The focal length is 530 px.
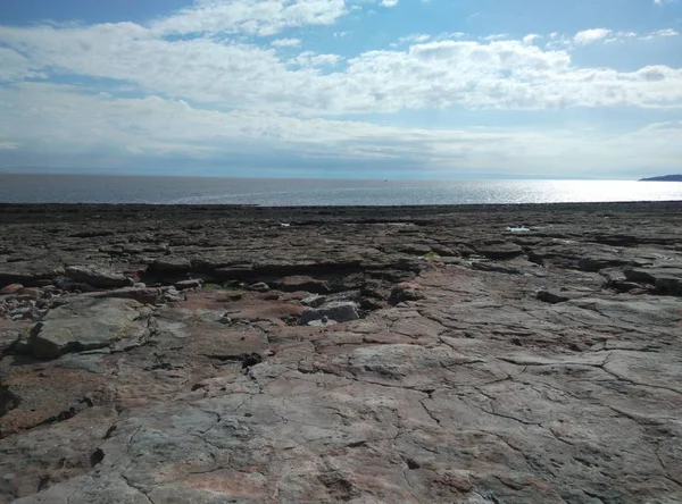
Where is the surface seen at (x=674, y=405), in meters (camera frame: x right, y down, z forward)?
(2.35, 1.08, 3.72)

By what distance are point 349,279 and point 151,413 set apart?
20.0 feet

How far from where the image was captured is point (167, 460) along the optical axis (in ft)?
9.76

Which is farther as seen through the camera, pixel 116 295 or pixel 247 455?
pixel 116 295

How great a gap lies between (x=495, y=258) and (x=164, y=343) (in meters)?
8.52

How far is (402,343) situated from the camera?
5.17 m

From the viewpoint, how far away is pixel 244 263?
34.0 ft

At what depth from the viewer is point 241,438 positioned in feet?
10.6

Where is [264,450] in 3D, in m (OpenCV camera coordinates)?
(-0.45, 1.16, 3.10)

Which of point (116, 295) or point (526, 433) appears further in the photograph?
point (116, 295)

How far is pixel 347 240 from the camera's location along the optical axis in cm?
1502

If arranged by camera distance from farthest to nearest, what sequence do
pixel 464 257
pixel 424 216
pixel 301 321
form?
pixel 424 216
pixel 464 257
pixel 301 321

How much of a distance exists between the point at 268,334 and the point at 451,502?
11.6ft

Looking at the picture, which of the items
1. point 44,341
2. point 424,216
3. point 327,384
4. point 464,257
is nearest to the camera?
point 327,384

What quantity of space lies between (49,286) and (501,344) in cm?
764

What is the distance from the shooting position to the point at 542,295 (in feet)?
24.1

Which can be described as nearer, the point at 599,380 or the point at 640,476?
the point at 640,476

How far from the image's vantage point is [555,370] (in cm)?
442

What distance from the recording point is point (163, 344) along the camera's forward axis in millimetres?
5441

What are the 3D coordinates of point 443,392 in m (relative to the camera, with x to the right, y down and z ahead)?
(0.78, 1.06, 4.01)

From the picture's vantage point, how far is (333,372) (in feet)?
14.4

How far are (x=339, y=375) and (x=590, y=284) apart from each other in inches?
223

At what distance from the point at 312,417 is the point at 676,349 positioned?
3633 mm
